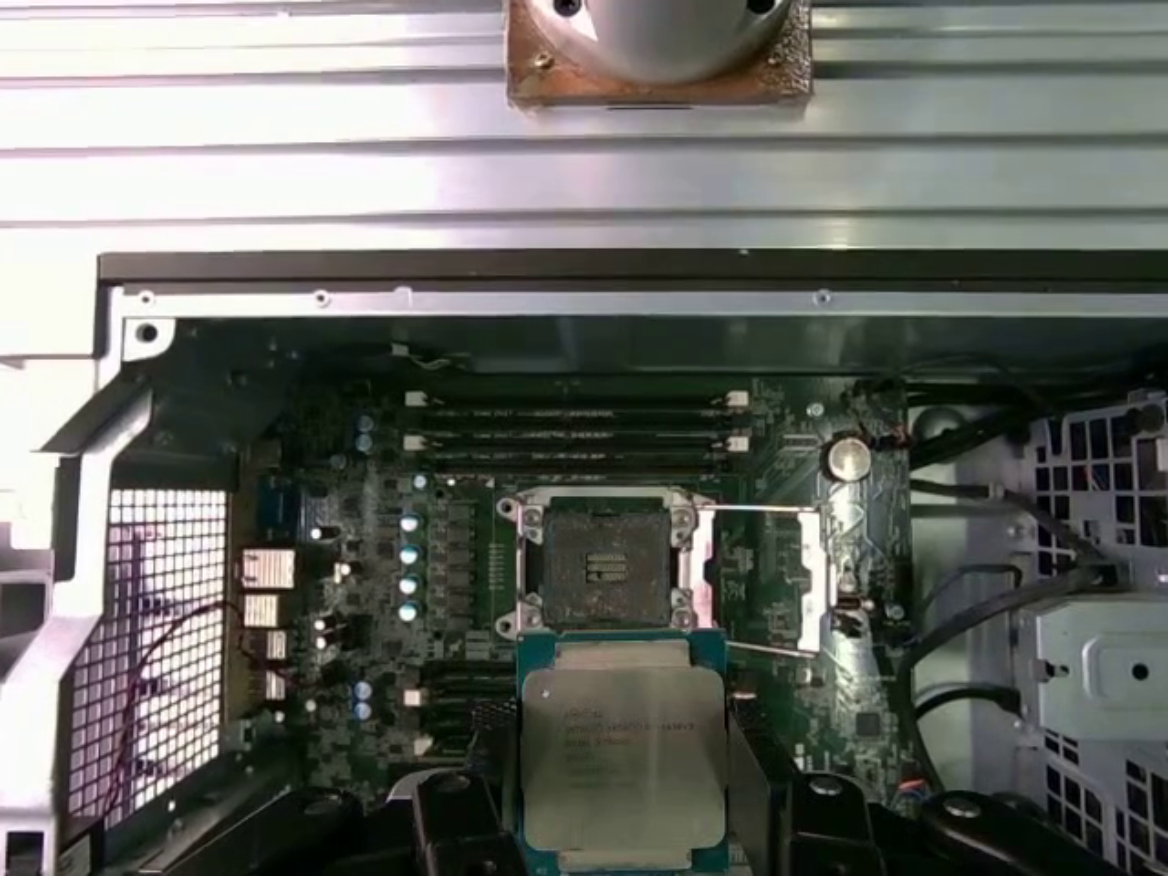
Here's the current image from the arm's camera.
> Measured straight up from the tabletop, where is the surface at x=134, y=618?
0.111 m
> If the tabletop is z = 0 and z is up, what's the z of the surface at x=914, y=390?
0.000 m
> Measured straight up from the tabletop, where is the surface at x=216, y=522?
0.056 m
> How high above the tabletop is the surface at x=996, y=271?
0.163 m
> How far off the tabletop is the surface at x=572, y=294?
0.162 m
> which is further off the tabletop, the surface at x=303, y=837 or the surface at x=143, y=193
the surface at x=303, y=837
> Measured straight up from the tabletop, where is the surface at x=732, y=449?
0.030 m
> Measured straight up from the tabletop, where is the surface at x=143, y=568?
0.105 m
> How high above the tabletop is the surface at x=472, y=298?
0.162 m
